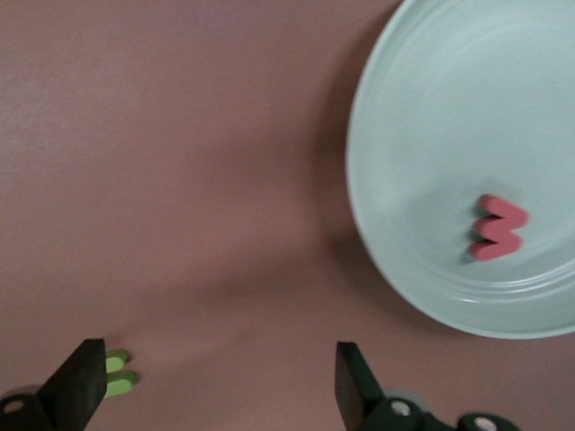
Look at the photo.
**Question:** To center the gripper on the blue plate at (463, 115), go left or right?
[A] right
[B] left
**Answer:** A

**Question:** how far ahead along the gripper direction is the blue plate
[A] 0.7 cm
[B] 2.5 cm
[C] 4.7 cm
[D] 1.3 cm
**Answer:** C

